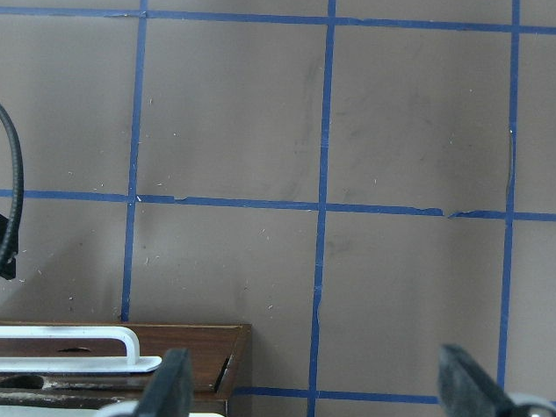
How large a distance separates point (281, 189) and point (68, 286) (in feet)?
0.99

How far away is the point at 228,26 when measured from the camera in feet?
1.72

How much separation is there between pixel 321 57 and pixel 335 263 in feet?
0.86

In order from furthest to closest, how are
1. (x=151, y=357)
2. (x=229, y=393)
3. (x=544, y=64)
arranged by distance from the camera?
(x=544, y=64) → (x=151, y=357) → (x=229, y=393)

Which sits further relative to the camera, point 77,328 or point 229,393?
point 77,328

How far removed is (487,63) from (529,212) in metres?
0.20

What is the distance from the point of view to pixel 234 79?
0.52 m

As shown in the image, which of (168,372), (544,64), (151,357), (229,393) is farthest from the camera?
(544,64)

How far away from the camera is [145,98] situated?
0.53m

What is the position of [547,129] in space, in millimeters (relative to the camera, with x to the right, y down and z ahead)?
(342, -100, 514)

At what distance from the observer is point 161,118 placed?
1.720 ft

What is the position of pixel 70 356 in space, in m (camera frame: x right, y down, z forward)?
(-0.206, 0.148, 0.405)

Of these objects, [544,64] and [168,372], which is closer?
[168,372]

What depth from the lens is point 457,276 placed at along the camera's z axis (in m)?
0.51

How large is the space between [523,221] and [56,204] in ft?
1.96

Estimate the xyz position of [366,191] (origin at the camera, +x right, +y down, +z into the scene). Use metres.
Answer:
(0.113, -0.021, 0.518)

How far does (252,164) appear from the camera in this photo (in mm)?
521

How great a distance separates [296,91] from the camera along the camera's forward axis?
0.52 metres

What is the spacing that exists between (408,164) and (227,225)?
0.24 meters

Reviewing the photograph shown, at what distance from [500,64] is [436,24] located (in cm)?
9.5

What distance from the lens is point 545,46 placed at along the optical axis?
0.51 m

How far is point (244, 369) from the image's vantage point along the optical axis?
0.52m

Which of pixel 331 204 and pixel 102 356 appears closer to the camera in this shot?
pixel 102 356
